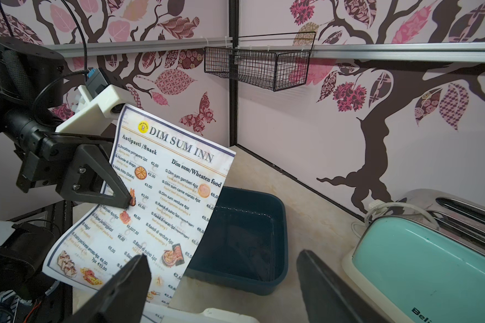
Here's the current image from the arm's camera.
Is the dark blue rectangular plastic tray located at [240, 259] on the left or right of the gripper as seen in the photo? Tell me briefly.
Right, I think.
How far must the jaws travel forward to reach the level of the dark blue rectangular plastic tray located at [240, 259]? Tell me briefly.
24.2 cm in the pointing direction.
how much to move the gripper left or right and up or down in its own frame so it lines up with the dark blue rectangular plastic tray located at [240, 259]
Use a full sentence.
It's 3.8 cm to the right and 32.2 cm down in the gripper's frame.
